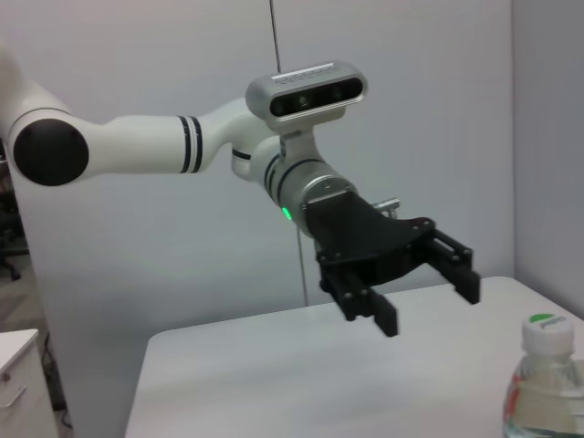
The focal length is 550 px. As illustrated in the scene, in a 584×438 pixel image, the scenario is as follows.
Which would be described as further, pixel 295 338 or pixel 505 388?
pixel 295 338

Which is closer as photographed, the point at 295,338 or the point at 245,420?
the point at 245,420

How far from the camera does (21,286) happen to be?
2.902 metres

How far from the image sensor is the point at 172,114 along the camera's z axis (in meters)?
0.824

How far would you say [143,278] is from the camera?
0.886 meters

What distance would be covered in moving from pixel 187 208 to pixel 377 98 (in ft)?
1.130

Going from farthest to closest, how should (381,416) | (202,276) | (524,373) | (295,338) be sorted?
(202,276) > (295,338) > (381,416) > (524,373)

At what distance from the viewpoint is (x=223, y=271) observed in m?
0.903

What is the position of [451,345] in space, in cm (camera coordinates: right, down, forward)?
(20.1, 16.4, 73.0)

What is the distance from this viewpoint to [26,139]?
448 mm

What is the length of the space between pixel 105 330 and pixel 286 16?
56.6 centimetres

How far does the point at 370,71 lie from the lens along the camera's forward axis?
0.854m

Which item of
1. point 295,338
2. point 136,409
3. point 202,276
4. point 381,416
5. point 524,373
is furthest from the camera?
point 202,276

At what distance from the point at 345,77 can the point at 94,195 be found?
54.6 cm

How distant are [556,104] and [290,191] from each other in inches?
19.60

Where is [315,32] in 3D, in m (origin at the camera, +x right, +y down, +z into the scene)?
(0.025, -0.280, 0.827)

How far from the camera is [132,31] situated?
2.584ft

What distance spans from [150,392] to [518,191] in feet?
2.128

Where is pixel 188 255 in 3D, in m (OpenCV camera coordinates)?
(-0.176, 0.055, 0.888)

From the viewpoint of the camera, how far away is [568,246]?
79.2cm

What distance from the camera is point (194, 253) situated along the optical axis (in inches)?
34.99

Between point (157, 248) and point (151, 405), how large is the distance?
280mm

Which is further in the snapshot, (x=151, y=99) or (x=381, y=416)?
(x=151, y=99)
